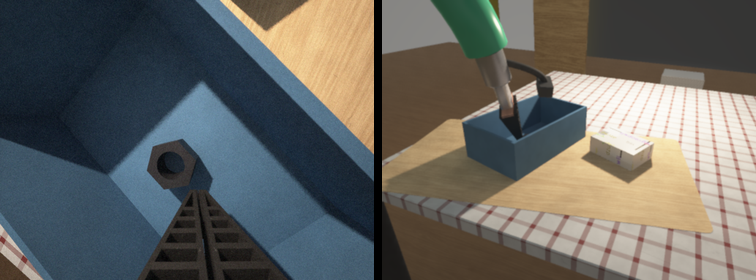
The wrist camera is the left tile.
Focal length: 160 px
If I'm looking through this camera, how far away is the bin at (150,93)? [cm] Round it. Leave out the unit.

15

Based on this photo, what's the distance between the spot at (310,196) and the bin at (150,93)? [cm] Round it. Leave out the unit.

17

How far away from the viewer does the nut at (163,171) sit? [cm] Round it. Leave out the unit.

14

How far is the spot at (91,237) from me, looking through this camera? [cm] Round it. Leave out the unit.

11

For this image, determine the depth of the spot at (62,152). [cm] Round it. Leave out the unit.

14

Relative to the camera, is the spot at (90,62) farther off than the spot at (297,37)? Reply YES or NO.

YES

